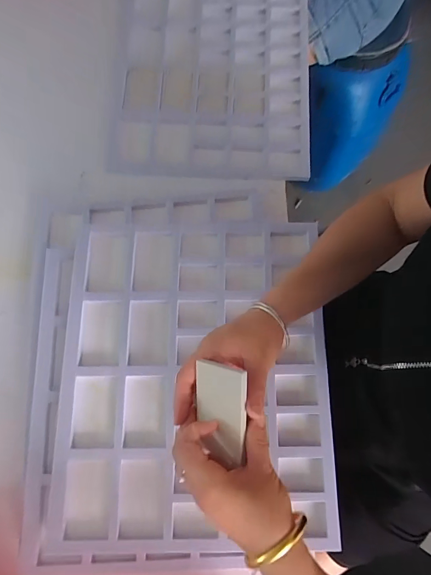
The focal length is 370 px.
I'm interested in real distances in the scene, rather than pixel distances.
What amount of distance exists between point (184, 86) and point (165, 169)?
0.149m

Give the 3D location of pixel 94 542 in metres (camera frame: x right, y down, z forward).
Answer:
(-0.145, 0.305, 0.413)

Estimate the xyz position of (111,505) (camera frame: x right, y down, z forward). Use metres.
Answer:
(-0.127, 0.268, 0.429)

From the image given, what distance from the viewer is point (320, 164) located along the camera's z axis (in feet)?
3.835

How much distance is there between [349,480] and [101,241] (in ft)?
1.583

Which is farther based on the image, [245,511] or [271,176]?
[271,176]

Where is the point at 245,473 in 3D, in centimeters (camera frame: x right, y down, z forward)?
(2.5, 15.6, 28.9)

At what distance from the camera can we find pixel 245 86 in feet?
2.218

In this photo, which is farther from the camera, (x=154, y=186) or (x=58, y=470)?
(x=154, y=186)

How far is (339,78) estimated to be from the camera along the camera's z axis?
972mm

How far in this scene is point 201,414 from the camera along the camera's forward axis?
0.340 m

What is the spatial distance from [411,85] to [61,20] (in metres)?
1.406

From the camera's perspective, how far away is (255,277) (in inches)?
20.45

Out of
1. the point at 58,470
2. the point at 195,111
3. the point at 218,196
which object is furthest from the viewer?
the point at 195,111

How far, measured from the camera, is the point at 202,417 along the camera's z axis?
339mm

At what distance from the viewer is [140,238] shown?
0.536m

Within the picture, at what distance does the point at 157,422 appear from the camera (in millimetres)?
459

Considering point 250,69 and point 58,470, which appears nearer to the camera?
point 58,470

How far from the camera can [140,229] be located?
0.544 metres

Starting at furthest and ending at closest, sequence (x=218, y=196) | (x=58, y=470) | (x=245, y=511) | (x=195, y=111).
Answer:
(x=195, y=111), (x=218, y=196), (x=58, y=470), (x=245, y=511)

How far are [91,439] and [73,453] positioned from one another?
2.6 cm

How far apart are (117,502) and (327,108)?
1.030m

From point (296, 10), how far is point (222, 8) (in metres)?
0.138
